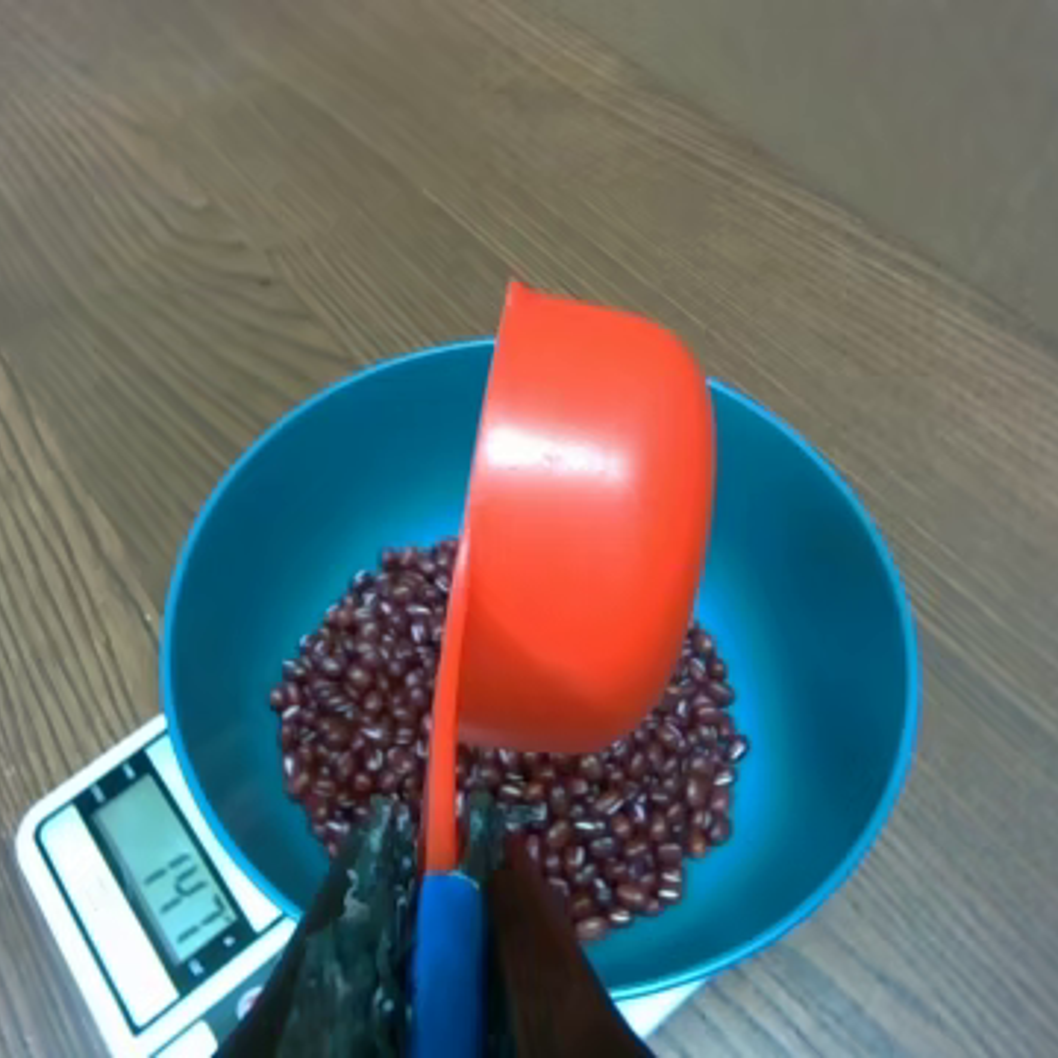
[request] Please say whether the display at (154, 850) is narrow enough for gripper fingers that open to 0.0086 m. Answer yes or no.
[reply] no
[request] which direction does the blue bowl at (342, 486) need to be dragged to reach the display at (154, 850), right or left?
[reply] left
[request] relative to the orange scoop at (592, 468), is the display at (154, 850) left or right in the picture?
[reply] left
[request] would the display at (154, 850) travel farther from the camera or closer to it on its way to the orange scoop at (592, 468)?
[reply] closer
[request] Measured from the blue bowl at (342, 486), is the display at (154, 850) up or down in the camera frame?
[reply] down
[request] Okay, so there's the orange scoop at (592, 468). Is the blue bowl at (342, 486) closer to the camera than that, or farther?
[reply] farther
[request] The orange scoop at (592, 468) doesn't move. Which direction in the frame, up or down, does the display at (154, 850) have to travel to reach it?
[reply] up
